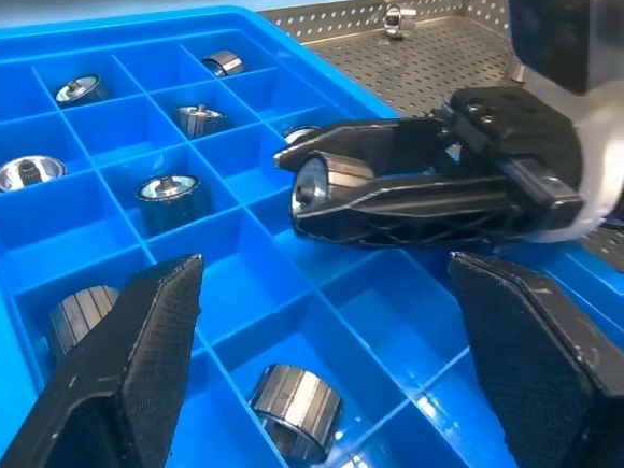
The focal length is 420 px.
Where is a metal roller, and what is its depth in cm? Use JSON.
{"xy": [297, 407], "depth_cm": 14.9}
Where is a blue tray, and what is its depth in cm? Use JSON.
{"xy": [369, 321], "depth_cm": 21.0}
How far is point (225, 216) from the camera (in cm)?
20.3
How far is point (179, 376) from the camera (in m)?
0.083
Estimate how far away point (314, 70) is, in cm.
28.6
